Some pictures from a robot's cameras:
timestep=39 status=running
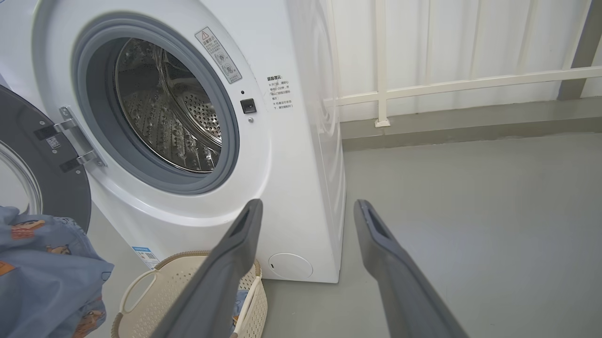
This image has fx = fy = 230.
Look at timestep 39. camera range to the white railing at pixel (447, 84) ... 40.2 inches
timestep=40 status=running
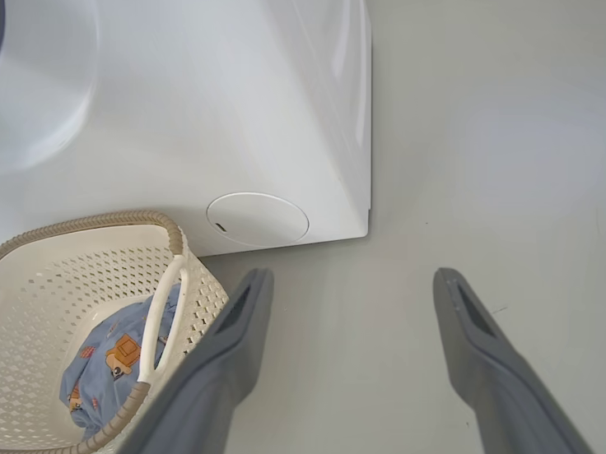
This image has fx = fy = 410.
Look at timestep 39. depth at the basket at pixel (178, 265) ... 21.7 inches
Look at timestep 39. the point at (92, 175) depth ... 19.3 inches
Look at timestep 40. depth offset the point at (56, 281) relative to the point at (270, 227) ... 2.8 inches
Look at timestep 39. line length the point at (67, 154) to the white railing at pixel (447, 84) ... 50.7 inches
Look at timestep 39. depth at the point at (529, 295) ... 17.3 inches
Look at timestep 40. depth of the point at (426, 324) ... 14.8 inches
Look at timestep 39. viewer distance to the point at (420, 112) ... 46.1 inches
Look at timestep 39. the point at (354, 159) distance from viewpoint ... 41.4 inches
